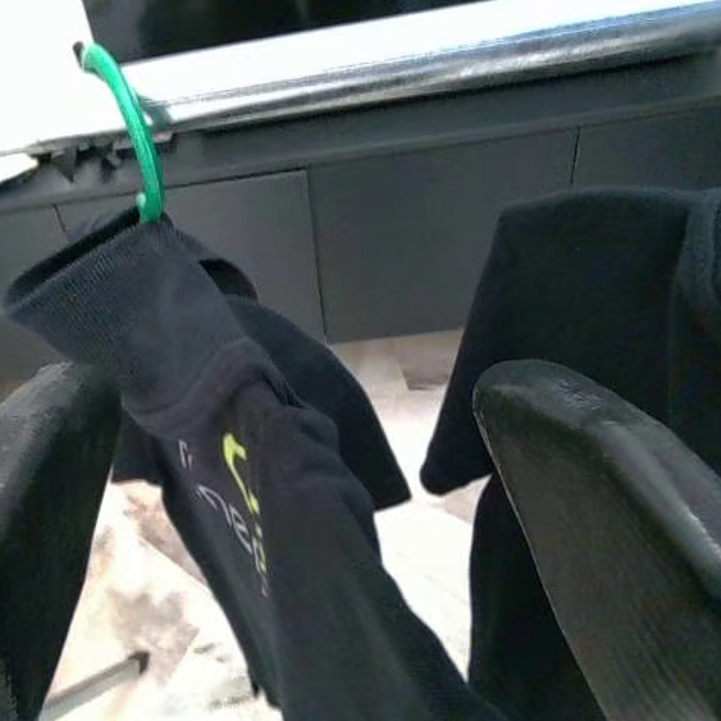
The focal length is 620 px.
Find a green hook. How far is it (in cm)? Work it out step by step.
Location: (133, 134)
Edge pixels: (94, 42), (161, 214)
Apparent span = √((161 - 94)² + (214 - 42)²) = 185 px
Actual span ≈ 5.4 cm
Depth = focal length · actual span / apparent span = 620 · 5.4 / 185 = 18.1 cm
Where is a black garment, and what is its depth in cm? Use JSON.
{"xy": [230, 433], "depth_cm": 19.5}
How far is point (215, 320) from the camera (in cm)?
20.1
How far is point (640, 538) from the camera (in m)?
0.064
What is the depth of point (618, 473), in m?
0.067
